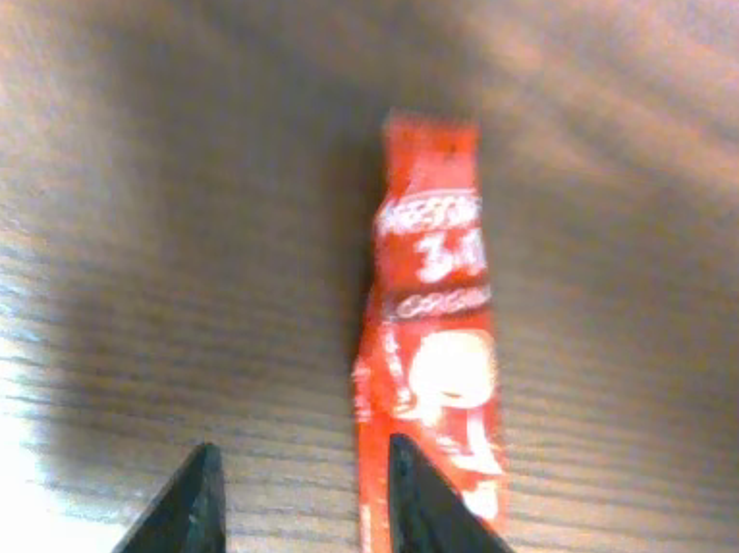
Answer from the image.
Question: Is the surface at (390,47) or is the surface at (122,33) the farther one from the camera?
Answer: surface at (390,47)

Question: Depth of the surface at (62,311) from the viewer (inches)? Leave out the unit.
Answer: 4.5

Question: Can you tell me which is farther away, the surface at (641,278) or the surface at (269,295)?
Answer: surface at (641,278)

